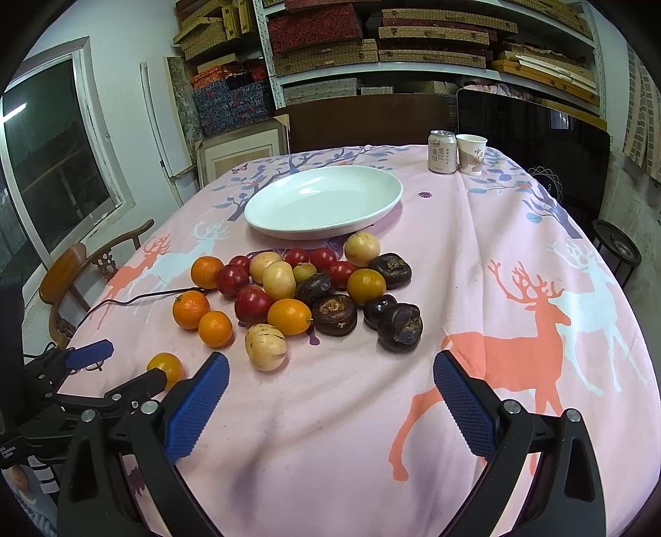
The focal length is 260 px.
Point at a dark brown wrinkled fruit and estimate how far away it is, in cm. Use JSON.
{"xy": [400, 327], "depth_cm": 19.8}
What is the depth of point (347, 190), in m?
0.444
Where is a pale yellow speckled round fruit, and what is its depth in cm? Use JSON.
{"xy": [265, 346], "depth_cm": 19.5}
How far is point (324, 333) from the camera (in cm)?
23.7
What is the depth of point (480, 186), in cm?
41.6
